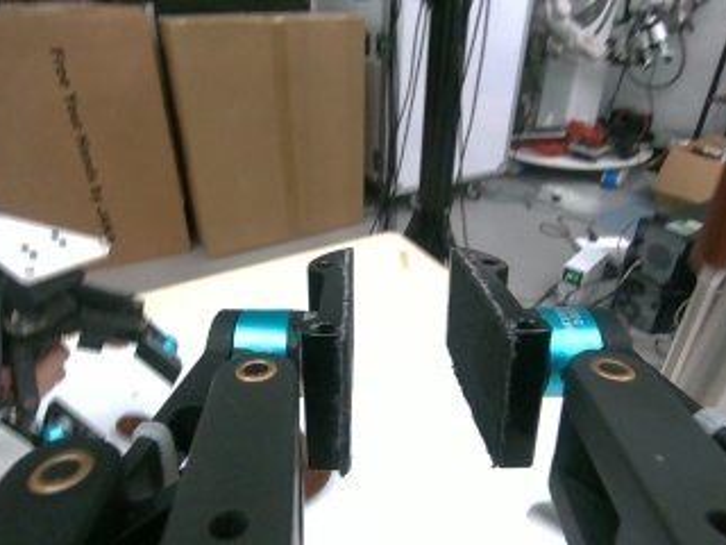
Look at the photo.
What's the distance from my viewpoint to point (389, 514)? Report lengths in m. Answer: 0.395
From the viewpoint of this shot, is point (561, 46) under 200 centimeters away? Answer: Nope.
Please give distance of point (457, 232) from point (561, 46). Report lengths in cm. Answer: 138.4
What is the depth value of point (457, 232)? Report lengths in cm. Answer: 238.3
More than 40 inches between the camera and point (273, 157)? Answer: Yep.
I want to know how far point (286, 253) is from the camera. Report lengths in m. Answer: 2.165
